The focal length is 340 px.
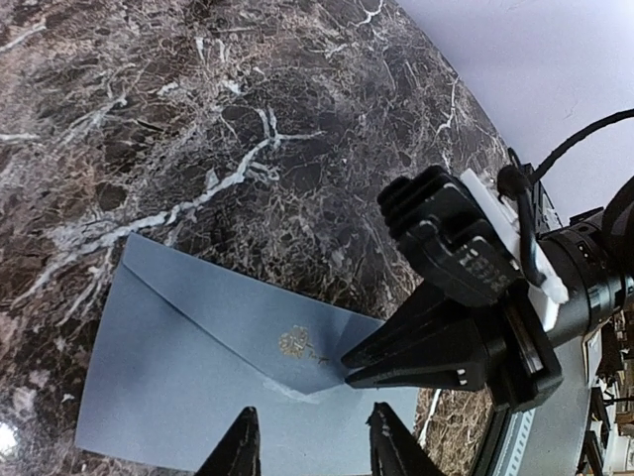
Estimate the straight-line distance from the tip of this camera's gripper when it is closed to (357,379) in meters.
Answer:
0.087

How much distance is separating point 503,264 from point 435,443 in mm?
219

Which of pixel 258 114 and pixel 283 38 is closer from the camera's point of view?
pixel 258 114

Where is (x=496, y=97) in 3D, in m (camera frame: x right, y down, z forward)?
(0.335, -0.252, 0.506)

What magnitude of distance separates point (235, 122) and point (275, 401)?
0.171 meters

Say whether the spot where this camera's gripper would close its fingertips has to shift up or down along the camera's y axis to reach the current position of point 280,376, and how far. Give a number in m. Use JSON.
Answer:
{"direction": "down", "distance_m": 0.022}

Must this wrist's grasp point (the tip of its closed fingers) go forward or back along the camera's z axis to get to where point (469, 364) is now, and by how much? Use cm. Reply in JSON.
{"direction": "forward", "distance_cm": 3.9}

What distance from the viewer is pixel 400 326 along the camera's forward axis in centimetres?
16.1

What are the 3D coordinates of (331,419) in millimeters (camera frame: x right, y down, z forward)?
(14, 111, 189)

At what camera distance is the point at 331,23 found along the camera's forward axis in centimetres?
30.5

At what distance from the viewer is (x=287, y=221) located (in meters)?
0.212

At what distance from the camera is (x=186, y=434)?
0.468ft

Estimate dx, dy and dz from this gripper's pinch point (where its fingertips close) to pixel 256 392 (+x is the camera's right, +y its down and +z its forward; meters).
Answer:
(-0.030, 0.027, 0.076)

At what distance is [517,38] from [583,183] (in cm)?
32.2

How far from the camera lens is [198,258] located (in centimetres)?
17.4

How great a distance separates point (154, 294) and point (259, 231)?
72 mm

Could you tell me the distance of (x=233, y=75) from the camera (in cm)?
21.8

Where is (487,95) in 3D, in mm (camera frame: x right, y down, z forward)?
(319, -255, 511)

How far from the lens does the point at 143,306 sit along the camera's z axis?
150 millimetres

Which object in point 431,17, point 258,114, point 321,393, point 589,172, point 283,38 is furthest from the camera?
point 589,172

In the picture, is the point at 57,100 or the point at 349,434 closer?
the point at 57,100

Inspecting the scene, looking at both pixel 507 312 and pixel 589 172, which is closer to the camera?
pixel 507 312

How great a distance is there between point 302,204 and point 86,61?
0.559 ft

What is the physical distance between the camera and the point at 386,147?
0.955 ft

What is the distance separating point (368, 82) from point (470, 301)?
0.869ft

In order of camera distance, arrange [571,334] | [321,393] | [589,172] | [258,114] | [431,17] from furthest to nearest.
[589,172] → [431,17] → [258,114] → [321,393] → [571,334]

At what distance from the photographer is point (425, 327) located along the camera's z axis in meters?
0.155
